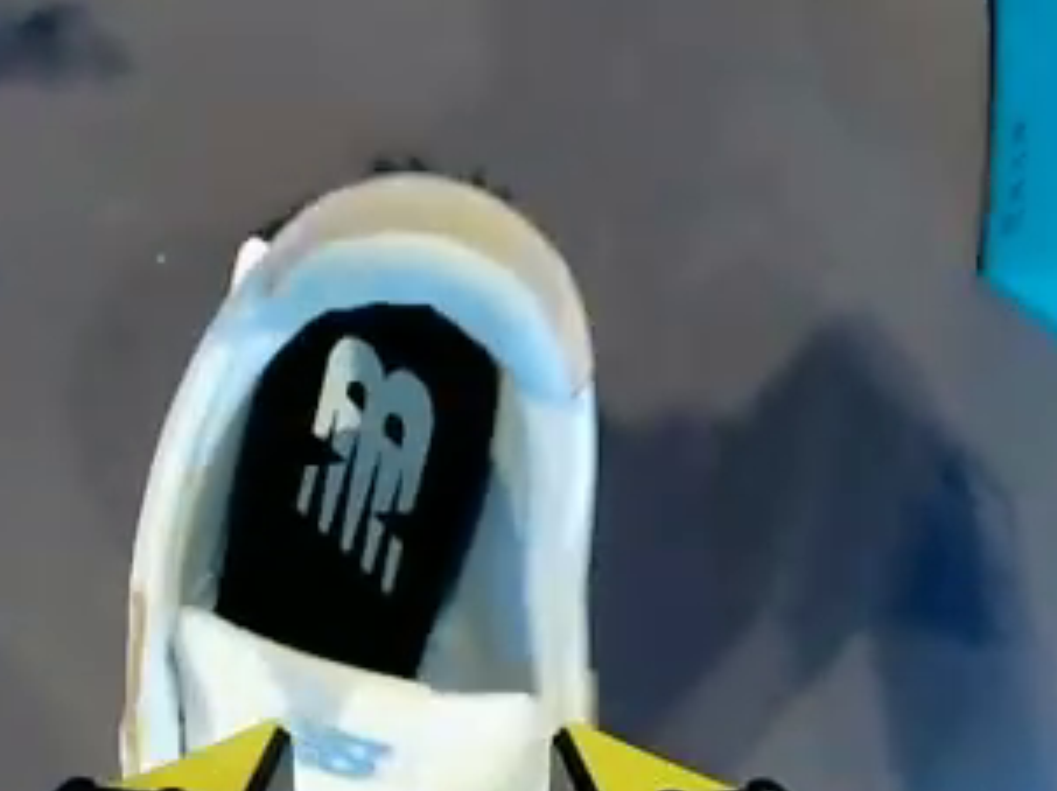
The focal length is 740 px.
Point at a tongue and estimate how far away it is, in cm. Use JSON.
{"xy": [411, 771], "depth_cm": 13.2}
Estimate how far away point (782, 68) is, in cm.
21.6
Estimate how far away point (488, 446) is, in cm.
17.7
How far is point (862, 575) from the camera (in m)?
0.247
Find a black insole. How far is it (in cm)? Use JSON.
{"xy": [362, 470], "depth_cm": 17.8}
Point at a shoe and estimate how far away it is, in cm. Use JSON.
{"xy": [362, 544], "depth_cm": 18.1}
